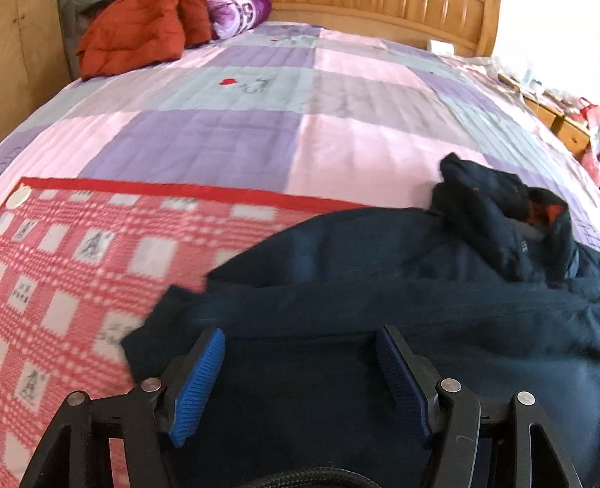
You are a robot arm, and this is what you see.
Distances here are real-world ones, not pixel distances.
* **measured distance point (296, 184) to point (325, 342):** 17 cm.
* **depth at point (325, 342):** 12 cm.
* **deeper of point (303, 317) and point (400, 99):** Point (400, 99).
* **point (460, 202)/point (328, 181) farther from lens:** Point (328, 181).
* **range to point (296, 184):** 24 cm.
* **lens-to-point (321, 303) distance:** 13 cm.
